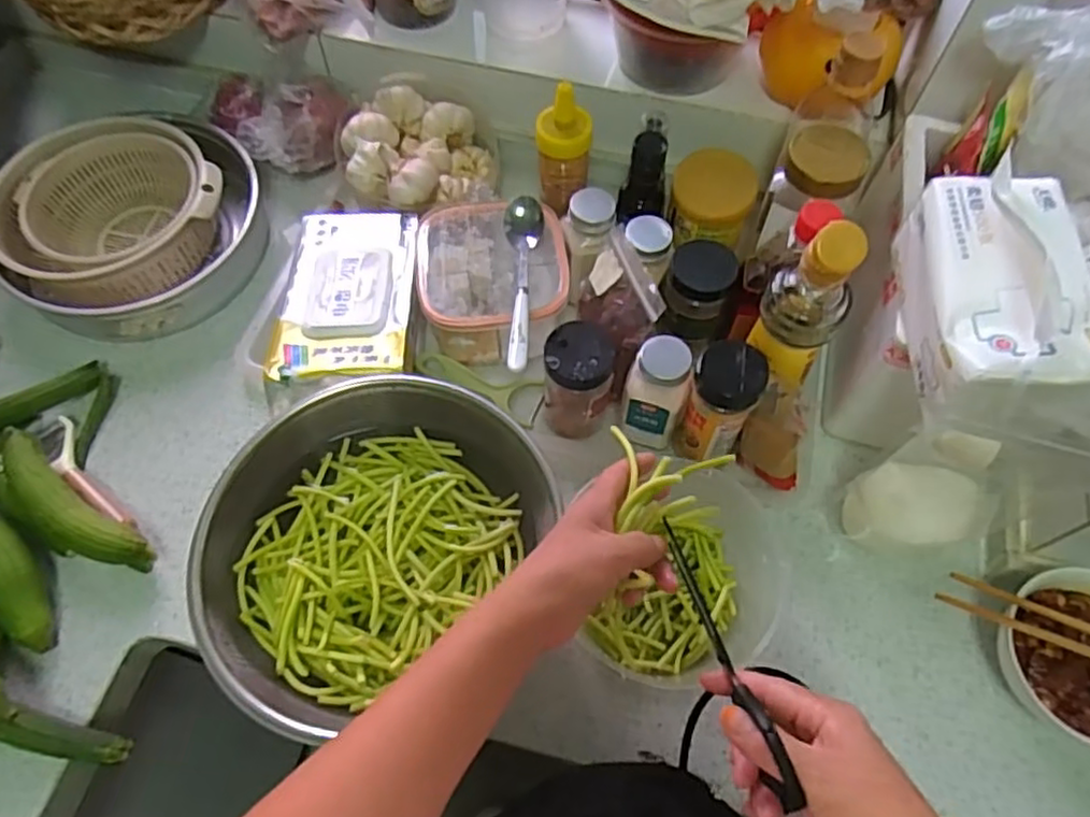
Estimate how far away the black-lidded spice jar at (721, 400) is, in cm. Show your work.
Opposite edges: (736, 340), (700, 460)
Real span across the line of sight ≈ 10.3 cm
Span in the image = √((736 − 700)² + (460 − 340)²) = 125 px
Focal length ≈ 720 px
Depth = focal length × real span / span in the image = 720 × 10.3 / 125 = 59.3 cm
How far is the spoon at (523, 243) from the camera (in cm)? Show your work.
Opposite edges: (523, 195), (523, 370)
Real span across the line of sight ≈ 15.3 cm
Span in the image = 370 − 195 = 175 px
Depth = focal length × real span / span in the image = 720 × 15.3 / 175 = 62.9 cm
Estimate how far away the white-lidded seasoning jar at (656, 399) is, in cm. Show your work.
Opposite edges: (674, 336), (637, 444)
Real span across the line of sight ≈ 9.9 cm
Span in the image = √((674 − 637)² + (444 − 336)²) = 114 px
Depth = focal length × real span / span in the image = 720 × 9.9 / 114 = 62.5 cm
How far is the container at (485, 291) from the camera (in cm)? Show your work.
Opposite edges: (495, 201), (495, 364)
Real span across the line of sight ≈ 15.7 cm
Span in the image = 364 − 201 = 163 px
Depth = focal length × real span / span in the image = 720 × 15.7 / 163 = 69.3 cm
